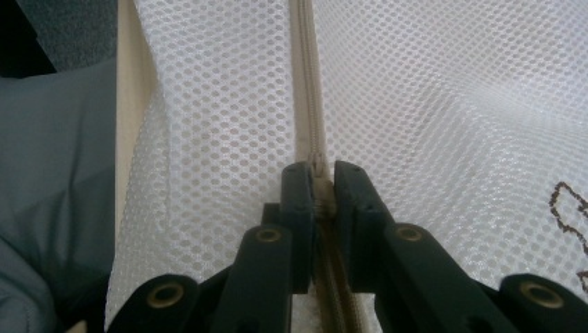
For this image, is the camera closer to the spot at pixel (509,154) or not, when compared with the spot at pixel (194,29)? No
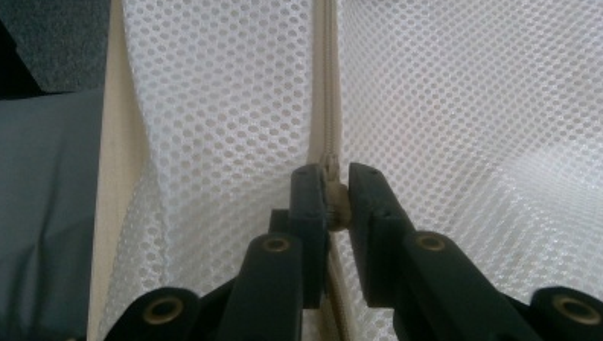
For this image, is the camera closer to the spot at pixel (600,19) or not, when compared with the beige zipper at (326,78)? No
